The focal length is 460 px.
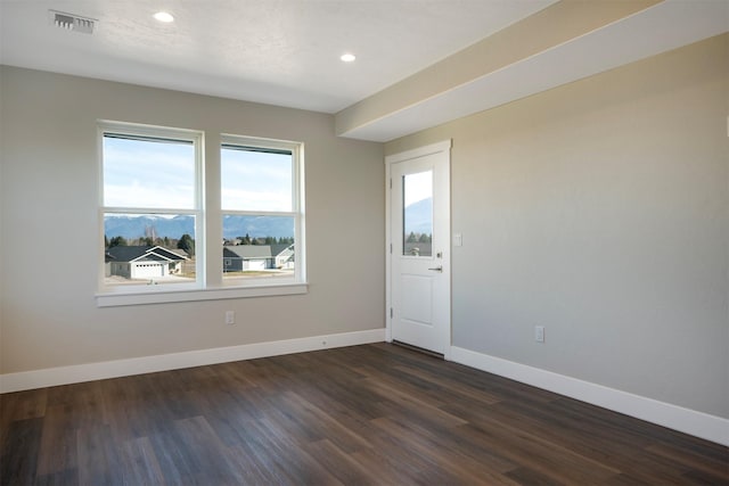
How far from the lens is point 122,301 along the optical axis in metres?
4.07

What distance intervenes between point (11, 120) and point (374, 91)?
303 centimetres

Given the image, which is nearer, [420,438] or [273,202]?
[420,438]

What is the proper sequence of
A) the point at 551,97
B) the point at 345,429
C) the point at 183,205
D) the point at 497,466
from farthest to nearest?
the point at 183,205 → the point at 551,97 → the point at 345,429 → the point at 497,466

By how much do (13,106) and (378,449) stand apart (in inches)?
150

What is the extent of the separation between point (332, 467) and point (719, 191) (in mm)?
2678

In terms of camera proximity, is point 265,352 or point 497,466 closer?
point 497,466

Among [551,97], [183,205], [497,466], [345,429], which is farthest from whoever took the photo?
[183,205]

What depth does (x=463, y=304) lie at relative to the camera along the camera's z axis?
4414 mm

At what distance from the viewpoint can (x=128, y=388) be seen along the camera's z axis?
3.72m

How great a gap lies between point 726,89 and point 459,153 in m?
2.15

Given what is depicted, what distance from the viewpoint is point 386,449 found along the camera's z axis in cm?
264

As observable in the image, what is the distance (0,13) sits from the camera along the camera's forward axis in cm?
285

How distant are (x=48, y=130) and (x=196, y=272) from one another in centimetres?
172

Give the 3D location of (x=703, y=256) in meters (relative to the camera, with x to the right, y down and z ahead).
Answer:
(2.01, 0.08, 2.74)

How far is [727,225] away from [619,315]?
86 centimetres

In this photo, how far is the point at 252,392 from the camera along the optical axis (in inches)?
144

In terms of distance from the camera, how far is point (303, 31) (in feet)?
10.2

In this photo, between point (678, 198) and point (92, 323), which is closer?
point (678, 198)

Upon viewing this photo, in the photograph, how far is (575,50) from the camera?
2.79 m

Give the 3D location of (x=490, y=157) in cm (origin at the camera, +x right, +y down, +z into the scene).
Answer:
(113, -77, 414)

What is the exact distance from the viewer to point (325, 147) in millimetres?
5148

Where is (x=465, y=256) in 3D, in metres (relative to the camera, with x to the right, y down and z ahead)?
(0.96, 0.13, 4.39)
